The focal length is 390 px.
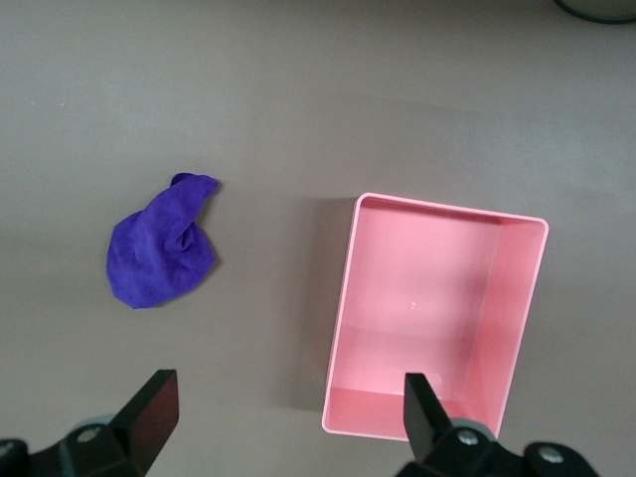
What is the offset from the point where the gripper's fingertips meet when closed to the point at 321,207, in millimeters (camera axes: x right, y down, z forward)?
(12, -107, 396)

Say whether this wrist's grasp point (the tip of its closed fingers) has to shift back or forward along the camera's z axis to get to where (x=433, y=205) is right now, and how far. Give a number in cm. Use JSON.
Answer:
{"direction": "forward", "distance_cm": 29.8}

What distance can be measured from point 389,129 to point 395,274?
212mm

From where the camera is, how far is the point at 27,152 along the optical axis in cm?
53.7

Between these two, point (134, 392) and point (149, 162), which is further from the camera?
point (134, 392)

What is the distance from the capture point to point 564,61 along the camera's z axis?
53.6cm

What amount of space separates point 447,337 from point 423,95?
362mm

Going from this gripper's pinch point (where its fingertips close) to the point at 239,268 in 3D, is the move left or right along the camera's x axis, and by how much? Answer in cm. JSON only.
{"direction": "left", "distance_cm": 10.9}

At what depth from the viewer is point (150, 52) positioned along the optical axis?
20.47 inches

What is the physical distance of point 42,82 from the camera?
0.522 metres

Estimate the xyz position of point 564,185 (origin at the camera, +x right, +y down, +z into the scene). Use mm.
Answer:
(361, -81, 564)

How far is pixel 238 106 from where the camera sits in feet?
1.754

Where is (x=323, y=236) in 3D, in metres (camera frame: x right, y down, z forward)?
(0.004, -0.006, 0.567)

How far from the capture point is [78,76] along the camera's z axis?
0.522 metres

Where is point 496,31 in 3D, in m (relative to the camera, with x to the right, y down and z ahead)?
(0.243, -0.289, 0.527)

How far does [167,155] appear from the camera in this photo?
0.543 metres

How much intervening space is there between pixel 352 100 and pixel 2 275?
0.572m

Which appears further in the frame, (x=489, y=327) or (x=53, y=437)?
(x=53, y=437)

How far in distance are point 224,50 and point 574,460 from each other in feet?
1.855

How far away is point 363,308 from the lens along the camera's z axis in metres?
0.585

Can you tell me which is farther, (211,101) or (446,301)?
(446,301)

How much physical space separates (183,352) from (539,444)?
1.878 feet

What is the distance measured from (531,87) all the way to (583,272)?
0.290 meters

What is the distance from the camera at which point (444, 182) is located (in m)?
0.558

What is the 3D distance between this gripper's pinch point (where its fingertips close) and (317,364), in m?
0.455
